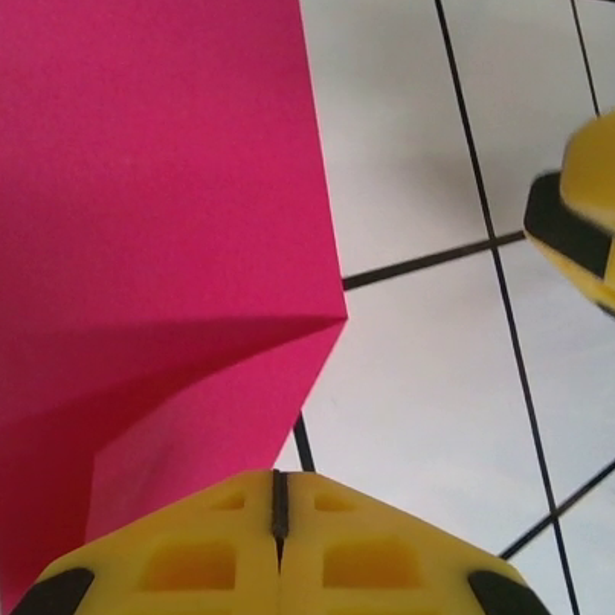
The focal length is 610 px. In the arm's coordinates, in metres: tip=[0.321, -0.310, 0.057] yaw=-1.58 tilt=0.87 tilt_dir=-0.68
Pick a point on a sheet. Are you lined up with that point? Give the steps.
Sheet: pixel (124, 188)
Spot straight below the gripper: (150, 471)
Offset right in the image ≈ -0.010 m
Offset up in the image ≈ 0.062 m
Image right, in the arm's axes = (cos(yaw), sin(yaw)) = (cos(-1.58), sin(-1.58)) = (-0.009, -1.000)
Image up, in the arm's axes = (-sin(yaw), cos(yaw)) = (1.000, -0.009)
Move = offset right × image right + offset up × image up = -0.010 × (-0.009, -1.000) + 0.062 × (1.000, -0.009) = (0.062, 0.009) m
New position = tip + move = (0.321, -0.310) + (0.062, 0.009) = (0.383, -0.301) m
Distance to move = √(0.062² + 0.009²) = 0.063 m
Lined up (within 0.02 m)? 0.063 ≥ 0.02, so no
